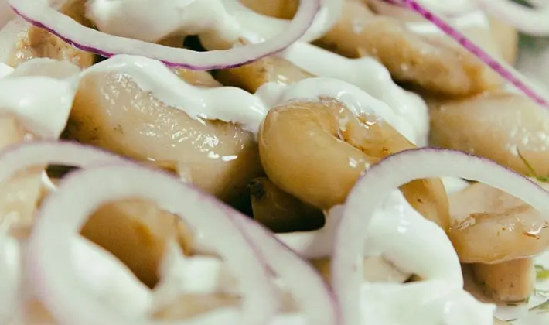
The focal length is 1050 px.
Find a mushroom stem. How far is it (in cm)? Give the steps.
Position in the image: (506, 279)
Edges: (475, 278), (535, 281)
Apparent span = √((535 - 475)² + (281 - 278)²) = 60 px
Actual span ≈ 1.2 cm
Distance from the camera = focal length · actual span / apparent span = 1050 · 1.2 / 60 = 21.0 cm
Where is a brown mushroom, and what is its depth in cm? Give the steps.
Position in the image: (165, 136)
Edges: (76, 97), (259, 175)
Apparent span = √((259 - 76)² + (175 - 97)²) = 199 px
Actual span ≈ 3.7 cm
Distance from the camera = focal length · actual span / apparent span = 1050 · 3.7 / 199 = 19.5 cm
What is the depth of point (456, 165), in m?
0.194
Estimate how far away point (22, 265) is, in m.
0.168
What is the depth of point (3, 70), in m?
0.197
